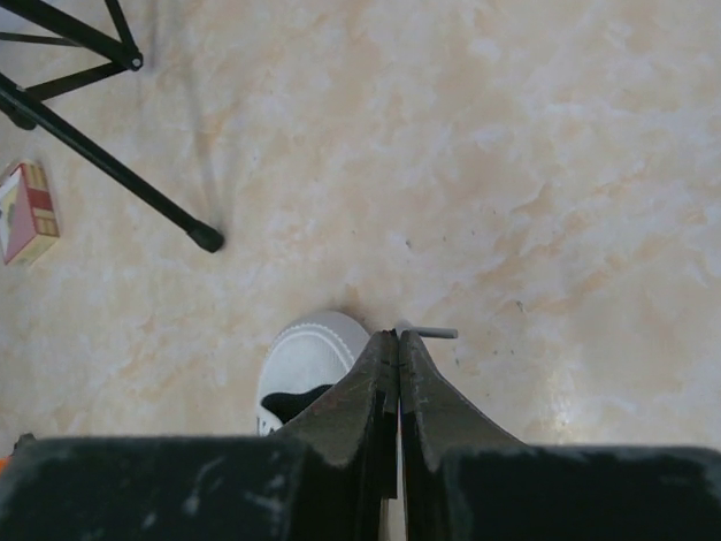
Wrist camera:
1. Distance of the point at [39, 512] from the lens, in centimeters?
Somewhere near 3.3 centimeters.
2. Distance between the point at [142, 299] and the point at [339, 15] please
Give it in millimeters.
~298 millimeters
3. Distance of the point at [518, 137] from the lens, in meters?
Its depth is about 0.297 meters.
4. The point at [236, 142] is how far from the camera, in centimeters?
About 42.4 centimeters from the camera.
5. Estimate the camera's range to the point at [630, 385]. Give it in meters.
The depth is 0.251 meters.
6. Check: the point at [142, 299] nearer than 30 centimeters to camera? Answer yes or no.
No.
